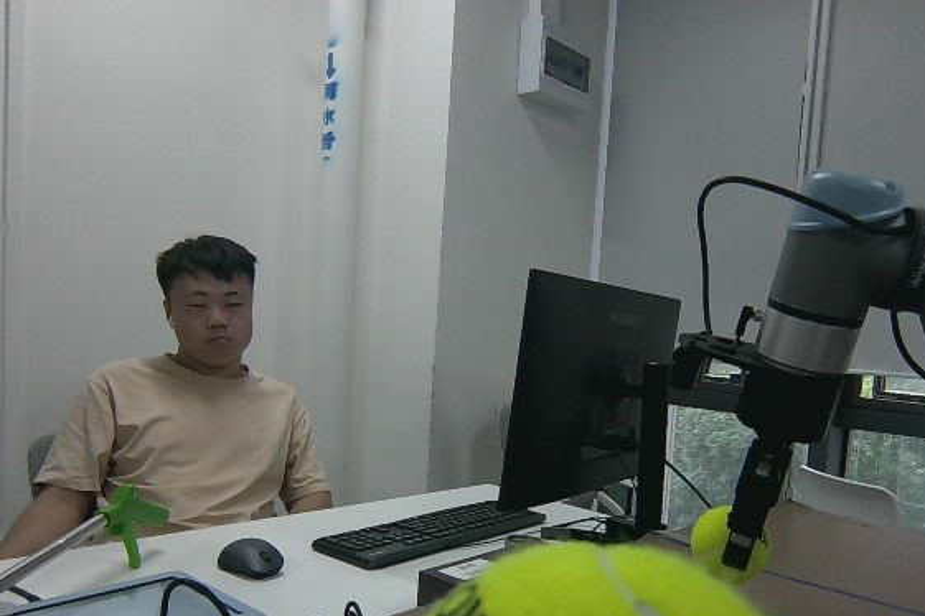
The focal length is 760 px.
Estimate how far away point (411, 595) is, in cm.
103.8
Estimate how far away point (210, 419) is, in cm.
162.1
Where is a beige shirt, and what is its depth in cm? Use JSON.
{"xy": [210, 445], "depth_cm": 159.4}
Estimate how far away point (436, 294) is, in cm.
234.5
